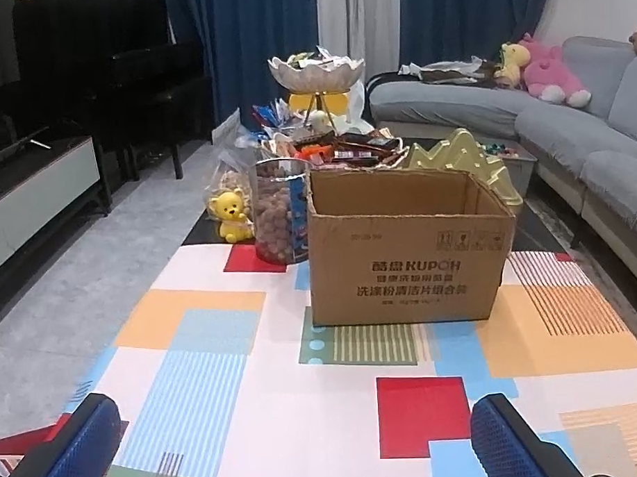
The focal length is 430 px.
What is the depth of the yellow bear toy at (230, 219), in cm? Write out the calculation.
Actual size ≈ 8.9 cm
Endpoints: (222, 191), (237, 242)
Apparent size = sqrt((237 - 222)^2 + (242 - 191)^2) = 53 px
Distance = focal length * actual size / apparent size = 430 * 8.9 / 53 = 72.2 cm
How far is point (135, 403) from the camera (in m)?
0.425
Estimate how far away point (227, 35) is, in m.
2.488
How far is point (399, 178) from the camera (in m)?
0.563
